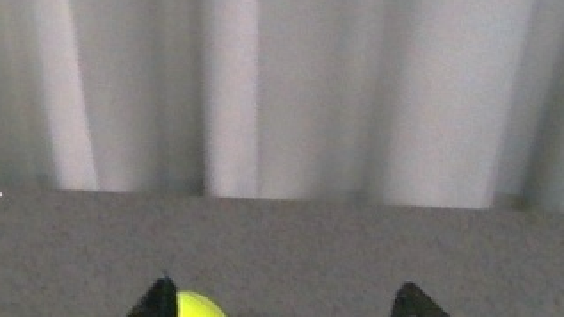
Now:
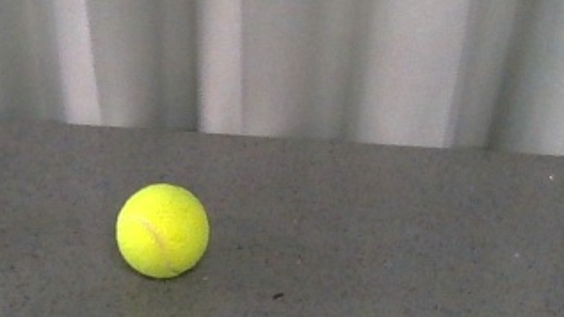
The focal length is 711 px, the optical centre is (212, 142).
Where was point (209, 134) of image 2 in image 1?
[220, 199]
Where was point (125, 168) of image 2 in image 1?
[128, 247]
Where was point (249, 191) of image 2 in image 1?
[272, 273]
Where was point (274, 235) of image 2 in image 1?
out of view
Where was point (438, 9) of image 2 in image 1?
[482, 61]
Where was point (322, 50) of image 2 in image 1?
[347, 103]
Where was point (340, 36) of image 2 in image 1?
[367, 87]
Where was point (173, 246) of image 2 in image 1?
out of view
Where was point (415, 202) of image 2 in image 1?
[460, 282]
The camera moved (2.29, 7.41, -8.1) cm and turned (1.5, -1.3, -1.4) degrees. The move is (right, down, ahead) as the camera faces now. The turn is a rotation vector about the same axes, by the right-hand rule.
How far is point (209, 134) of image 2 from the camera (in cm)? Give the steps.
In image 1: (220, 199)
Lens distortion: small
Without the rotation = (220, 199) rotated by (-1.5, 1.3, 1.4) degrees = (235, 218)
Parallax in y = 218 − 134 = 84 px
Pixels from centre = 218 − 142 = 76 px
Depth = (focal length × move down − pixels from centre × move ahead) / parallax = (711 × 7.41 − 76 × (-8.1)) / 84 = (5268.51 − (-615.6)) / 84 = 5884.11 / 84 = 70.0 cm
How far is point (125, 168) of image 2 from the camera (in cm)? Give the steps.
In image 1: (128, 247)
Lens distortion: small
Without the rotation = (128, 247) rotated by (-1.5, 1.3, 1.4) degrees = (141, 264)
Parallax in y = 264 − 168 = 96 px
Pixels from centre = 264 − 142 = 122 px
Depth = (focal length × move down − pixels from centre × move ahead) / parallax = (711 × 7.41 − 122 × (-8.1)) / 96 = (5268.51 − (-988.2)) / 96 = 6256.71 / 96 = 65.2 cm
